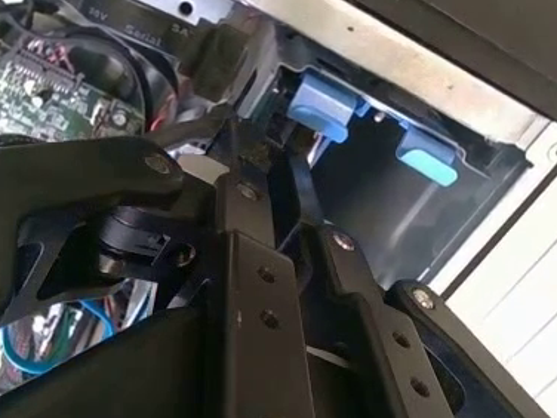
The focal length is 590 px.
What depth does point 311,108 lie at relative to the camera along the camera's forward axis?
0.15 metres

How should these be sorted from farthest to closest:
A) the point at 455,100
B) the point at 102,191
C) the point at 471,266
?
the point at 471,266 → the point at 455,100 → the point at 102,191

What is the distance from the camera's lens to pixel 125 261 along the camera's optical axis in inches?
4.17

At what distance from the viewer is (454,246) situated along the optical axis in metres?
0.17

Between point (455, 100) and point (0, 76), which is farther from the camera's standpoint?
point (0, 76)

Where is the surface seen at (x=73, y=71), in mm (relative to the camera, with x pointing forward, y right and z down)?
(278, -100, -67)

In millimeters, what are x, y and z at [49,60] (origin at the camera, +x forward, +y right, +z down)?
(273, -110, -72)

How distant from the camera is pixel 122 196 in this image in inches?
3.74

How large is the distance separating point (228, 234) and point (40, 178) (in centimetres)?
3.1

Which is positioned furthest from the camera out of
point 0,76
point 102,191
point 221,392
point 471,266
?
point 0,76

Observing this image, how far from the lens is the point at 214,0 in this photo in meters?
0.19

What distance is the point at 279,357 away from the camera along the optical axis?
0.08 m

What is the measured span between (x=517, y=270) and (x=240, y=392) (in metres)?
0.34

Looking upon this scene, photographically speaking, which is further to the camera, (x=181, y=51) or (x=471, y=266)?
(x=471, y=266)

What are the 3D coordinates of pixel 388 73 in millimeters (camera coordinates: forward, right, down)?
(136, 25, -31)

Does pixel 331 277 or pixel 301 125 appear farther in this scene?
pixel 301 125

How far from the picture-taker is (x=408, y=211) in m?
0.21

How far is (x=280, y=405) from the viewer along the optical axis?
71 millimetres

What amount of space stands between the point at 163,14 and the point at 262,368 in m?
0.07

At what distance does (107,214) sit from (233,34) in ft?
0.13

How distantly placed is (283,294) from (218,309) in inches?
0.45

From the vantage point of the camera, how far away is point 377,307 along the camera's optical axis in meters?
0.10

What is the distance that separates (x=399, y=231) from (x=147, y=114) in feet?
0.47
